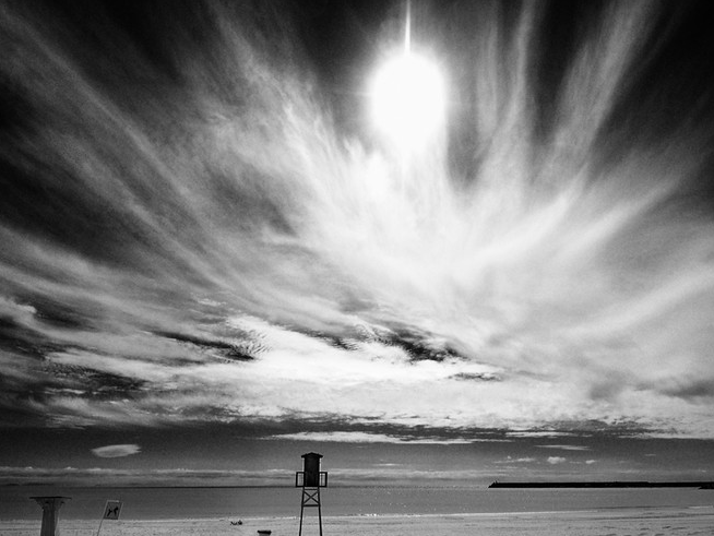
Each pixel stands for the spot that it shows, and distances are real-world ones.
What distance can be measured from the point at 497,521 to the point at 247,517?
24555mm

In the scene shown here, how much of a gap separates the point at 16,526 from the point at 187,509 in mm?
35887

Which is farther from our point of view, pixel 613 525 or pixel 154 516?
pixel 154 516

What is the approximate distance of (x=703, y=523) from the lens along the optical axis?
31.0m

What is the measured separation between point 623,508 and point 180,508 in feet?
204

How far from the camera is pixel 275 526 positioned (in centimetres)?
3739

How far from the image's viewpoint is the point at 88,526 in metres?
38.8

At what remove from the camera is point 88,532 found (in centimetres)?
3369

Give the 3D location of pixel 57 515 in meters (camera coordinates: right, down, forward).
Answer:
(-5.23, 4.40, 8.90)

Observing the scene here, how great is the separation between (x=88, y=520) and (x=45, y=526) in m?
47.9

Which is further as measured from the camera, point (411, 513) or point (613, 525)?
point (411, 513)

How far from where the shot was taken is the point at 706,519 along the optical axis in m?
35.9

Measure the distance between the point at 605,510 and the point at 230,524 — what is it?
136 feet

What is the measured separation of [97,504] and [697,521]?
83.3 m

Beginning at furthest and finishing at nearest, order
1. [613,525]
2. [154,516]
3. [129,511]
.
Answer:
[129,511] → [154,516] → [613,525]

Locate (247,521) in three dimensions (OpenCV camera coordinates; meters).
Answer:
(-9.44, 22.32, 43.34)

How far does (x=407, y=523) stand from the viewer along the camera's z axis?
36465mm

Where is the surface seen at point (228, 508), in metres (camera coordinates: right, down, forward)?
(-19.19, 36.75, 75.41)

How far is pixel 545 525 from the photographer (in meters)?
32.6

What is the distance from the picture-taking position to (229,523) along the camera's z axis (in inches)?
1622

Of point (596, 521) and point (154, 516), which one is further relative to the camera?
point (154, 516)

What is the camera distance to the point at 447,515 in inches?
1961

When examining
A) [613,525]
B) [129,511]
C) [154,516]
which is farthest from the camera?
[129,511]
